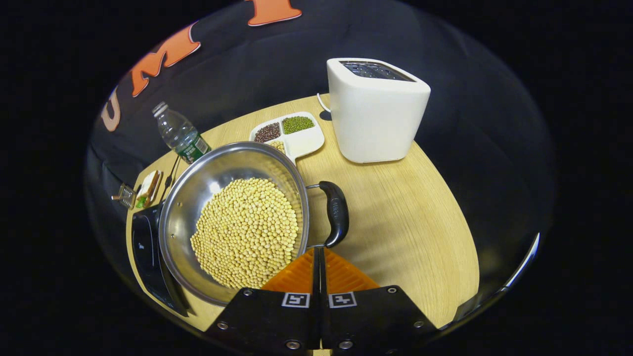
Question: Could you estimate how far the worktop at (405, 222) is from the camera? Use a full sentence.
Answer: The range from the camera to the worktop at (405, 222) is 7.4 inches.

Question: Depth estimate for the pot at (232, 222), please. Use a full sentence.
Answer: Seen from the camera, the pot at (232, 222) lies at a depth of 8.5 inches.

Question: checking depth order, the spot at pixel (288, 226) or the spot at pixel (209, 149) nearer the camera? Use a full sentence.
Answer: Of the two, the spot at pixel (288, 226) and the spot at pixel (209, 149), the one nearest the camera is the spot at pixel (288, 226).

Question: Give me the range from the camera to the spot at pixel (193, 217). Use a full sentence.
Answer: The spot at pixel (193, 217) appears at a camera distance of 8.7 inches.

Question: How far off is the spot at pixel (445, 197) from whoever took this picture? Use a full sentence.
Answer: The spot at pixel (445, 197) lies at roughly 7.7 inches from the camera.

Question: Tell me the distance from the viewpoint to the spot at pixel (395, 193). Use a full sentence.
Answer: From where the picture was taken, the spot at pixel (395, 193) is about 8.5 inches away.

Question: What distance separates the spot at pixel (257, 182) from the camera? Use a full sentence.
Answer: The camera's distance to the spot at pixel (257, 182) comes out to 9.8 inches.

